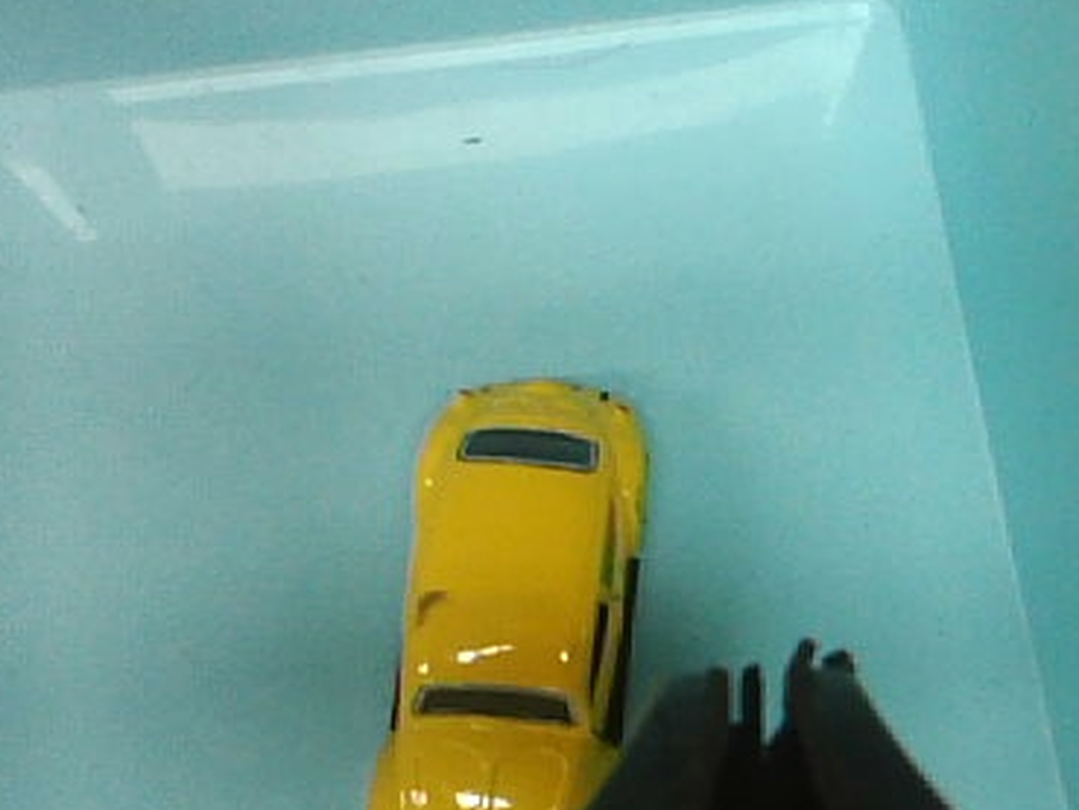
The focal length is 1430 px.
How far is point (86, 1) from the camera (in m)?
0.294
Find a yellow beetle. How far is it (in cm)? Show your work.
Location: (495, 761)
Edge pixels: (403, 626), (626, 658)
Apparent size = √((626 - 403)² + (658 - 626)²) = 225 px
Actual size ≈ 4.5 cm
Distance = focal length × actual size / apparent size = 1430 × 4.5 / 225 = 28.6 cm
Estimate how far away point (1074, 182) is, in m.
0.258
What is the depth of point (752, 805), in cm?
11.8
